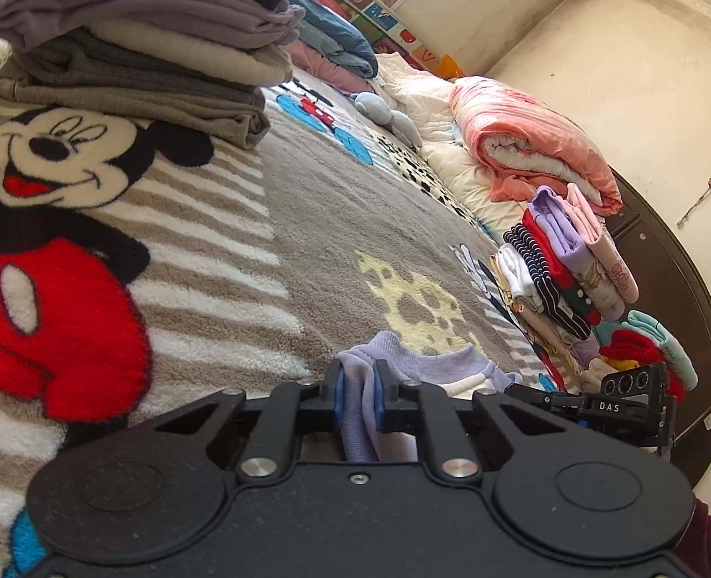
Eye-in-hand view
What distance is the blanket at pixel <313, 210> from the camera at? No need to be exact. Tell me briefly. Roughly 27cm.
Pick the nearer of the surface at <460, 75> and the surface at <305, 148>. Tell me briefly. The surface at <305, 148> is nearer the lens.
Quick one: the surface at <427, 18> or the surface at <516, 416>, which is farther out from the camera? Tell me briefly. The surface at <427, 18> is deeper.
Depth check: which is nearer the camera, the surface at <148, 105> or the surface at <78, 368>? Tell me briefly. The surface at <78, 368> is nearer.
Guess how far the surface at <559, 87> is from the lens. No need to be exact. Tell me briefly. It's roughly 127cm from the lens.
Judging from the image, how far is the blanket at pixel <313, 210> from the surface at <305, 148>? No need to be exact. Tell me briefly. I'd say 12cm.
